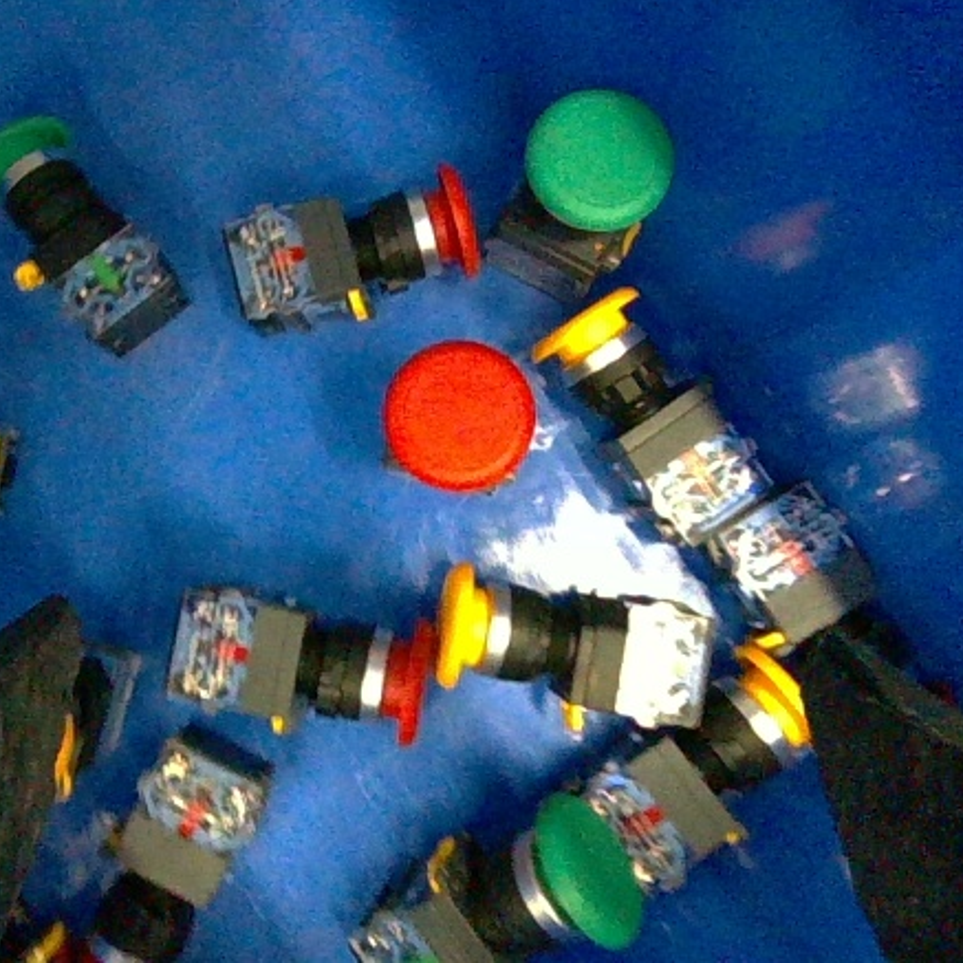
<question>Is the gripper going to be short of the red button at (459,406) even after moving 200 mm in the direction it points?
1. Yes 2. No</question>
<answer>2</answer>
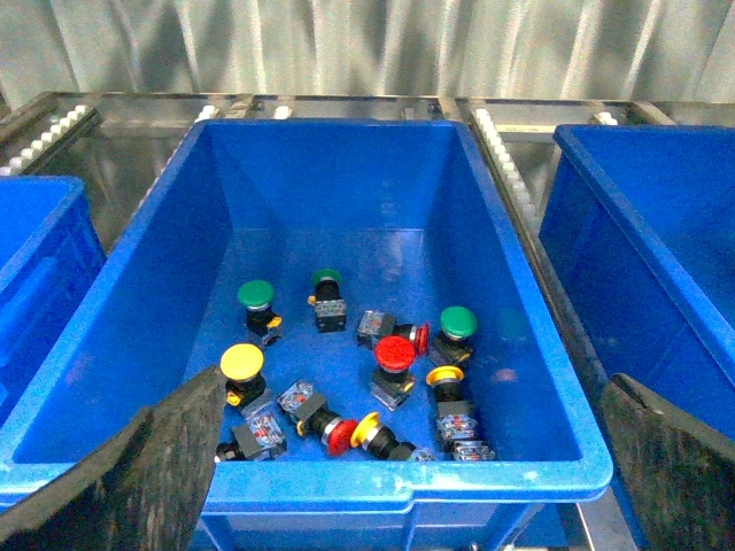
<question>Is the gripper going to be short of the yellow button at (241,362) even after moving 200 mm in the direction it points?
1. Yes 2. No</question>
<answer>1</answer>
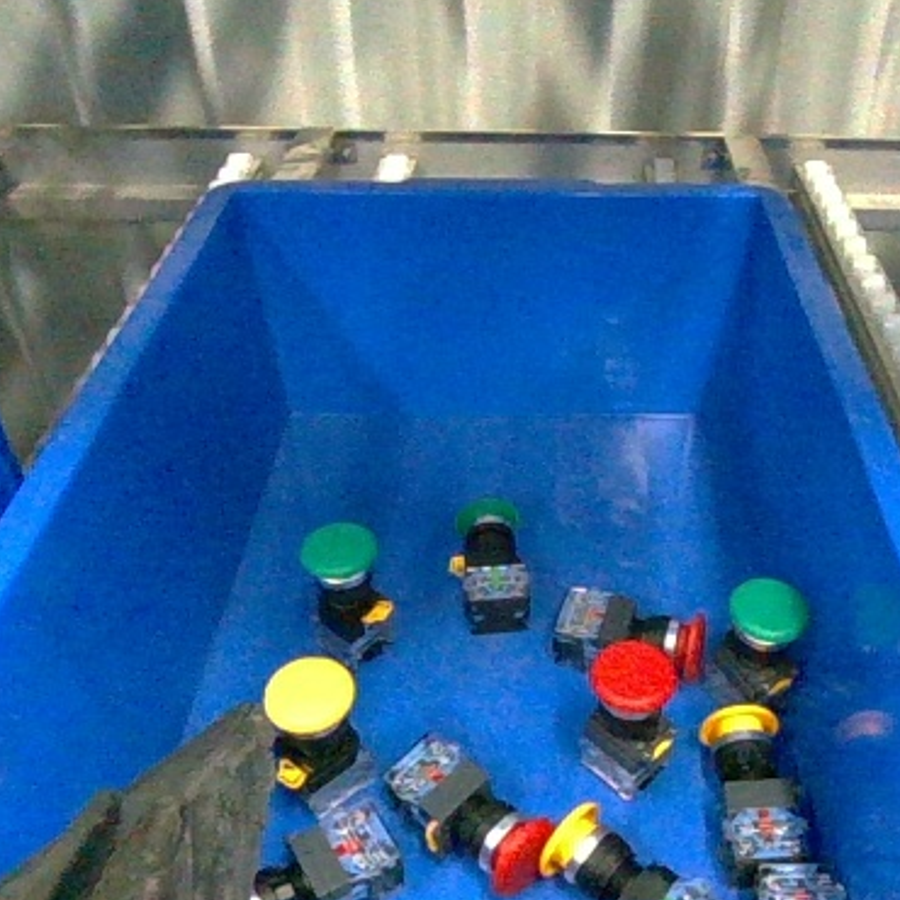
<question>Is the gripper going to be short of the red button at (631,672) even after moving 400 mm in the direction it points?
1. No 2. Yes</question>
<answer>1</answer>
